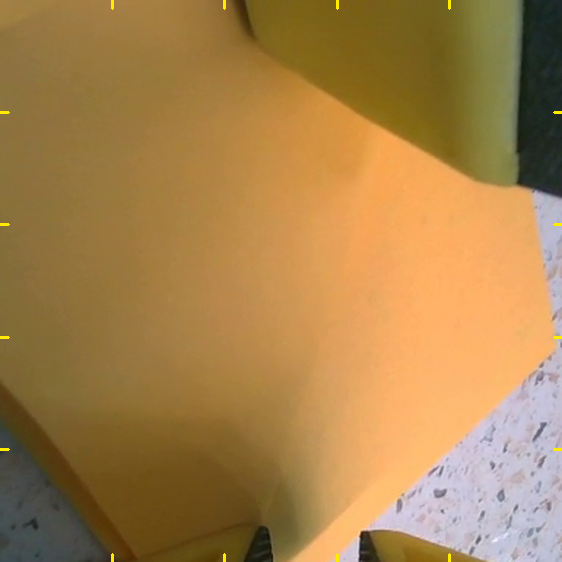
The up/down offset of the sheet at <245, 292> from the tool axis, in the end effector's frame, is 43 millimeters up.
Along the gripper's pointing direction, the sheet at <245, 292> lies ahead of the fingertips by 8 millimeters.
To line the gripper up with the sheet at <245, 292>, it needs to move 10 millimeters left.
